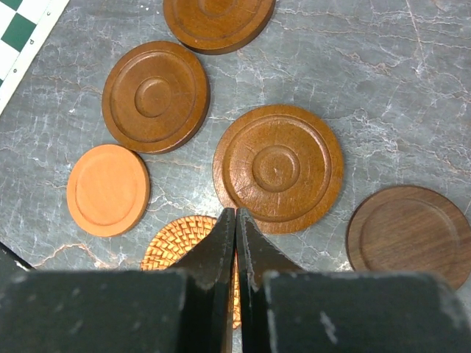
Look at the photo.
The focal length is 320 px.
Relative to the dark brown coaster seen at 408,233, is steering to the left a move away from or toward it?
Away from
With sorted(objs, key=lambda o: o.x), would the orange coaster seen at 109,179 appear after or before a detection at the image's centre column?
Before
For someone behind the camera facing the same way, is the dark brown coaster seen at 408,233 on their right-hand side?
Yes
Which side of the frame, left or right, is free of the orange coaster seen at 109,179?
Right
